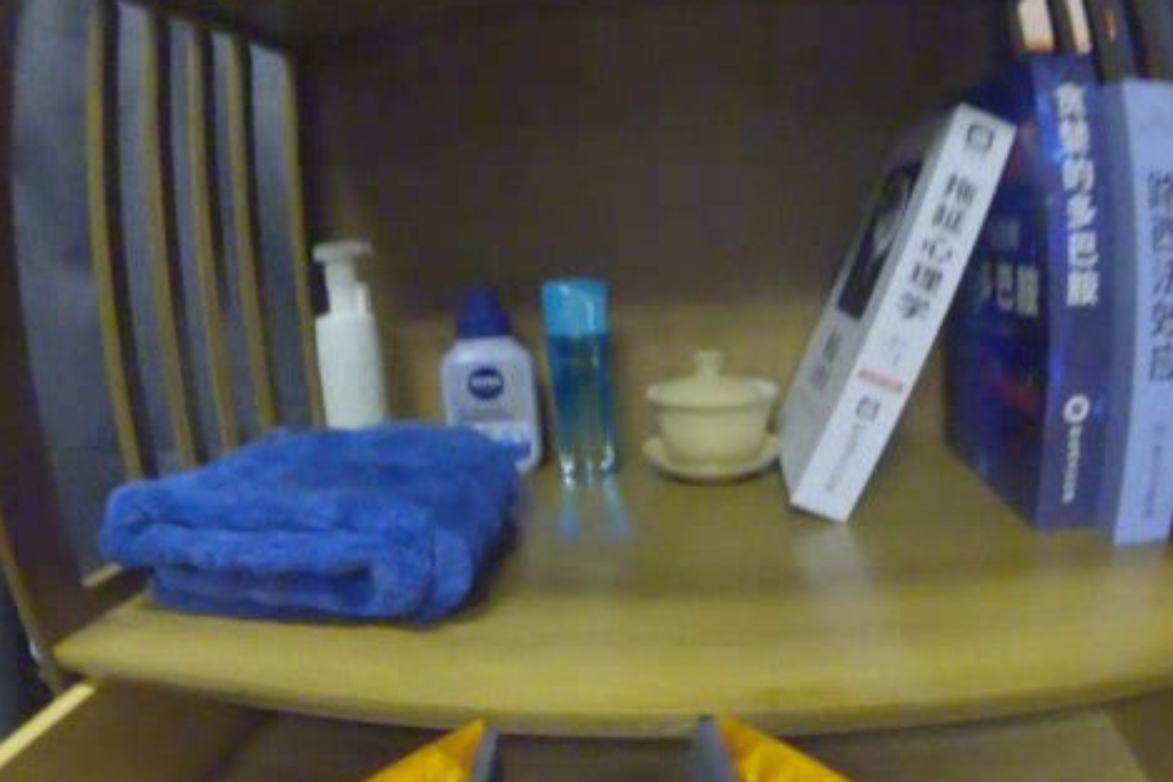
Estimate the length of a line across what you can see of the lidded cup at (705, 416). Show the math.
Physical span ≈ 7.4 cm
Edges: (650, 416), (773, 416)
Apparent span = 773 − 650 = 123 px
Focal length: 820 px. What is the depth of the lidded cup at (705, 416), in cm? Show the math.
Depth = focal length × physical span / apparent span = 820 × 7.4 / 123 = 49.3 cm
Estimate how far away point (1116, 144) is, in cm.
31.0
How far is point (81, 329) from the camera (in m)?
0.669
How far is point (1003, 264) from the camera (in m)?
0.406
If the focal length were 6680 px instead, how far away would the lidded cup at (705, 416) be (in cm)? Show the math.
Depth = focal length × physical span / apparent span = 6680 × 7.4 / 123 = 401.9 cm
